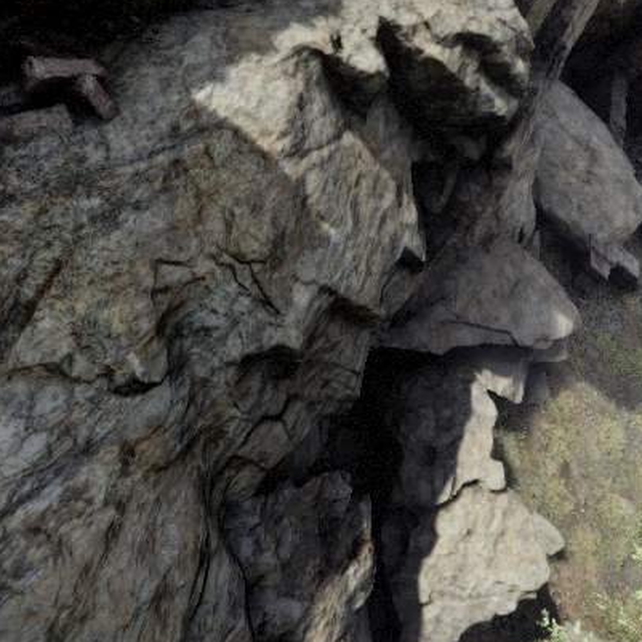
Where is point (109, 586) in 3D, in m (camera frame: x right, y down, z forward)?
(-1.52, 1.87, 3.73)

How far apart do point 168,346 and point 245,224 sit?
4.24ft

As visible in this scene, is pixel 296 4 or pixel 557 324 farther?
pixel 557 324

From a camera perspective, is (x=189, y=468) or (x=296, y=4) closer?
(x=189, y=468)

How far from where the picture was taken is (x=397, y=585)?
31.0ft

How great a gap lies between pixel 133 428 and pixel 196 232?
168 centimetres

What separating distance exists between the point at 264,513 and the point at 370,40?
558 cm

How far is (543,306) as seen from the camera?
45.2 ft

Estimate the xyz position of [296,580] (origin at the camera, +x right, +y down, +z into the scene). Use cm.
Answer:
(-31, 288, 608)

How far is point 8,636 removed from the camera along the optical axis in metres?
3.24

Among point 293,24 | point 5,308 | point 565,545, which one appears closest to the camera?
point 5,308

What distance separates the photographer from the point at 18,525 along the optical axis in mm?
3318

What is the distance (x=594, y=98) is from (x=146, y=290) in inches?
926

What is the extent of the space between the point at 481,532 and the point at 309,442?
4902 millimetres

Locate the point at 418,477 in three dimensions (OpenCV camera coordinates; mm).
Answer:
(1758, 2854, 10069)

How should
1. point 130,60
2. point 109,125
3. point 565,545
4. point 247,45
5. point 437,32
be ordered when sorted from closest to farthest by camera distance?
1. point 109,125
2. point 130,60
3. point 247,45
4. point 437,32
5. point 565,545

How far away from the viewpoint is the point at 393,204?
6.87 m

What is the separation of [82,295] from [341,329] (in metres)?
3.22

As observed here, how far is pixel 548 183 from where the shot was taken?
17.1 m

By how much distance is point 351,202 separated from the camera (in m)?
5.88

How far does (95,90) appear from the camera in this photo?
3.89 m

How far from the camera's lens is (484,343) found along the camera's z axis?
12.0 meters

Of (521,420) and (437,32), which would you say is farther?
(521,420)
